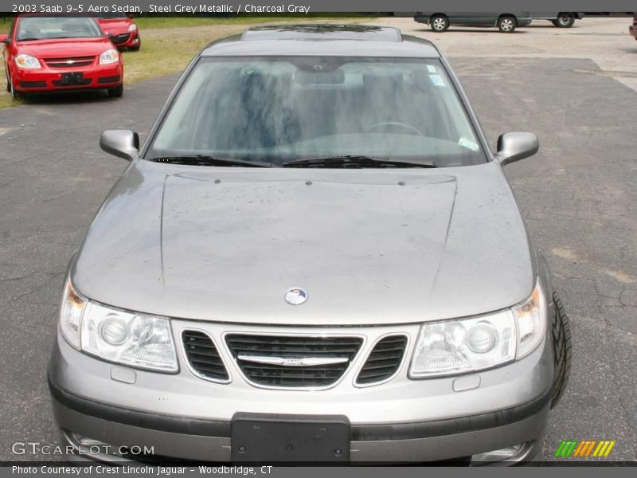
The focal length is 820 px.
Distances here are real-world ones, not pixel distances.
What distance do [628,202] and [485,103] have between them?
6.08m

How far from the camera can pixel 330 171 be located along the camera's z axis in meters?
3.56

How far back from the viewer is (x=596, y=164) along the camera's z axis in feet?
28.1

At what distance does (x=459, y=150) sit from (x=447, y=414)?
1.68 m

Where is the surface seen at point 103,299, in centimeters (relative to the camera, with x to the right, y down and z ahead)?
(-69, 19, 262)

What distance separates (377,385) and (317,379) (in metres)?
0.18

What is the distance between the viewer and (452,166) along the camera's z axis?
3660 mm

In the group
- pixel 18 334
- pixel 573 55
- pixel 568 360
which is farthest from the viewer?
pixel 573 55

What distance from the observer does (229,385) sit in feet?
8.02

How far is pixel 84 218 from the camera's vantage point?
6.60 meters

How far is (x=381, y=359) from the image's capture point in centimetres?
246

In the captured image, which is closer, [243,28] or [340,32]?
[340,32]

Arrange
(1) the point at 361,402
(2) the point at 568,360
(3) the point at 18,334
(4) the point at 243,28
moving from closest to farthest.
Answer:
1. (1) the point at 361,402
2. (2) the point at 568,360
3. (3) the point at 18,334
4. (4) the point at 243,28

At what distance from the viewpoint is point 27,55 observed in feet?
42.3

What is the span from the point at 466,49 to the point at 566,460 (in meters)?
21.1

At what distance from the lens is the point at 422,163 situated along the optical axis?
3.67m

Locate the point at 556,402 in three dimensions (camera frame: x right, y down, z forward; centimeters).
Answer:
(83, 57, 284)

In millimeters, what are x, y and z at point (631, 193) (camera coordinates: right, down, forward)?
(2806, -404, 7320)

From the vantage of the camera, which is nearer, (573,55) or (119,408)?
(119,408)

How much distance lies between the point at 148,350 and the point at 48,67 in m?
11.5

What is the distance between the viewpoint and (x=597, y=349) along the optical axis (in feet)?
13.6

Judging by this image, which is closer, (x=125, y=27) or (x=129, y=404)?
(x=129, y=404)

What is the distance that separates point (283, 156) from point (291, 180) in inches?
11.6
